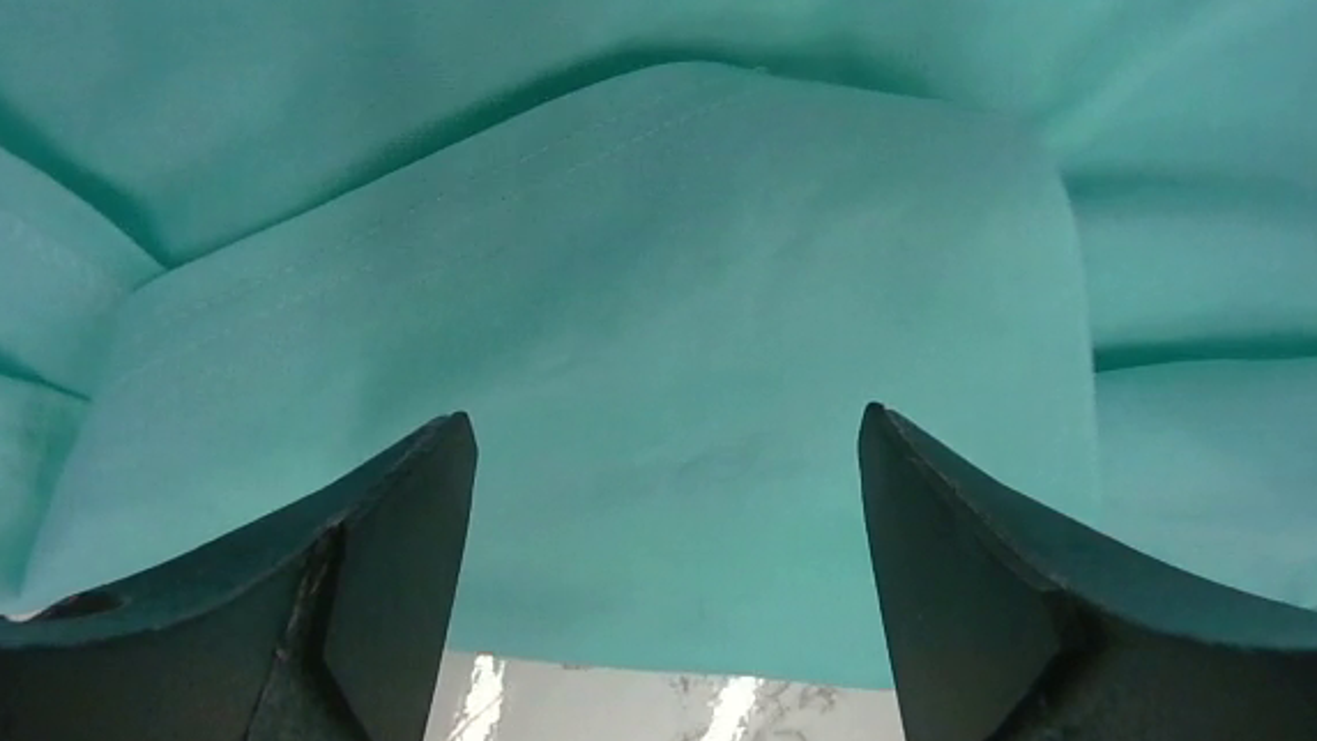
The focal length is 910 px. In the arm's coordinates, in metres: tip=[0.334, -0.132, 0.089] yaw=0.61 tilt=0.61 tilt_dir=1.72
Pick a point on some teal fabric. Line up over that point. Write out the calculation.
Teal fabric: at (650, 118)
Where the gripper would land: (576, 311)
Gap right in the image ~ 0.019 m
Gap up in the image ~ 0.043 m
Image right, in the arm's axes = (cos(yaw), sin(yaw)) = (cos(0.61), sin(0.61)) = (0.820, 0.573)
Image up, in the arm's axes = (-sin(yaw), cos(yaw)) = (-0.573, 0.820)
Move = gap right * image right + gap up * image up = 0.019 * (0.820, 0.573) + 0.043 * (-0.573, 0.820) = (-0.009, 0.046) m
Target = tip + move = (0.334, -0.132) + (-0.009, 0.046) = (0.325, -0.086) m
Distance to move = sqrt((-0.009)**2 + 0.046**2) = 0.047 m
Already lined up (within 0.02 m)? 0.047 >= 0.02, so no
